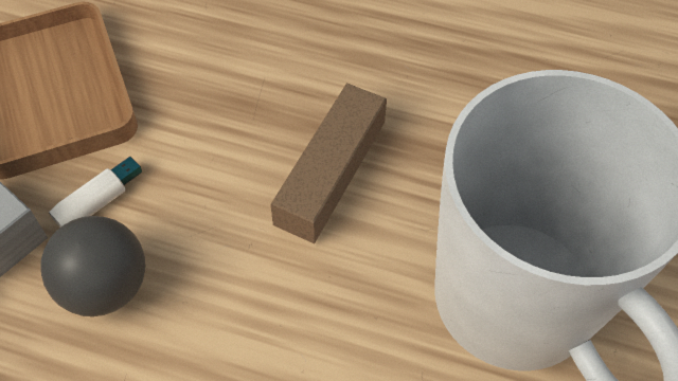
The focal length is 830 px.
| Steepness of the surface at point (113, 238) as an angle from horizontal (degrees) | 36 |
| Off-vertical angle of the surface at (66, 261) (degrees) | 65 |
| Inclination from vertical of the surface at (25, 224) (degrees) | 0 |
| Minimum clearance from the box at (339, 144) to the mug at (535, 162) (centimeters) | 5.4 |
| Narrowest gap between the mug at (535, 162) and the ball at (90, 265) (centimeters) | 12.4 |
